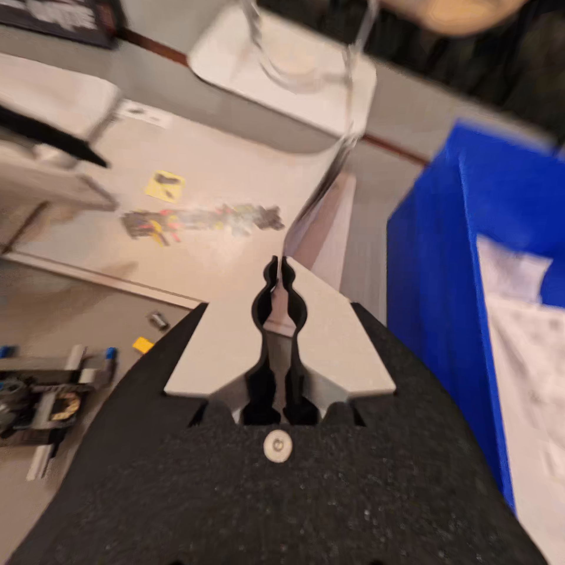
**Question:** Farther one, the spot at pixel (544, 324) or the spot at pixel (454, 182)?
**Answer:** spot at pixel (544, 324)

**Question:** Estimate how far from the lens the assembly at (202, 221) is. (Unit: centimetres) A rough figure will do. Digits only.
**Answer:** 22

**Question:** which one closer to camera, the spot at pixel (10, 188) or the spot at pixel (555, 487)?
**Answer:** spot at pixel (10, 188)

**Question:** Pick the farther one: the spot at pixel (267, 387) or the spot at pixel (337, 514).
**Answer:** spot at pixel (267, 387)

**Question:** Is it more than 20 centimeters from the camera to the spot at pixel (130, 3)? Reply YES or NO.
**Answer:** YES

**Question:** Can you estimate how far the spot at pixel (544, 324) is from the assembly at (202, 221) (centimetres)? A rough figure will do. Digits only.
**Answer:** 31

